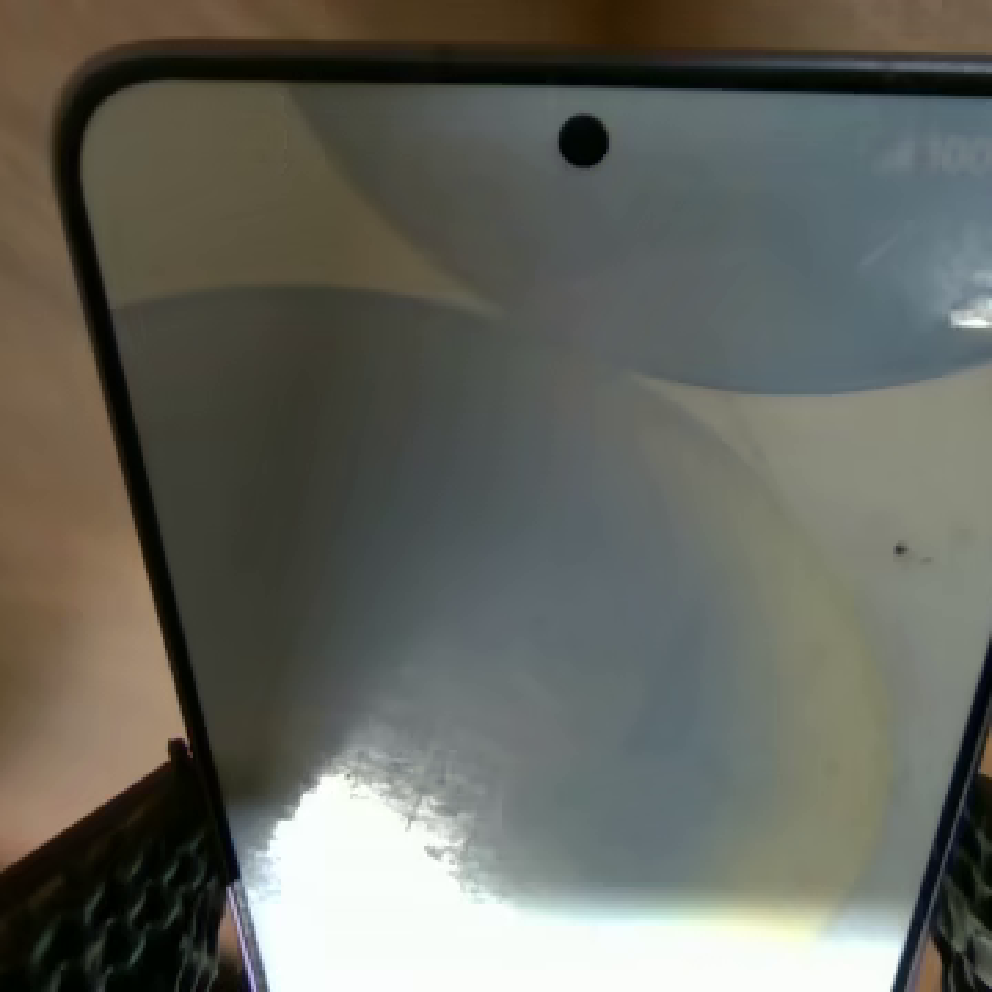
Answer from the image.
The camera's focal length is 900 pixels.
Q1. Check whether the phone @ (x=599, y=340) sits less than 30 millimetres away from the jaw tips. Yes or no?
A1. no

